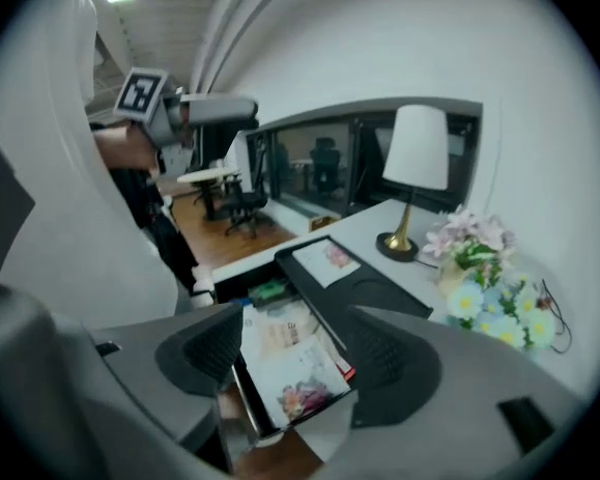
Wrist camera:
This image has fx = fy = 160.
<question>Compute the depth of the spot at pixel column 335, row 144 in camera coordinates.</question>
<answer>1.37 m.</answer>
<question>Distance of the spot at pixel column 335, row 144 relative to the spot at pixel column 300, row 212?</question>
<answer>1.06 m.</answer>
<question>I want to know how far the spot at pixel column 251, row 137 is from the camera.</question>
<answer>2.38 m.</answer>
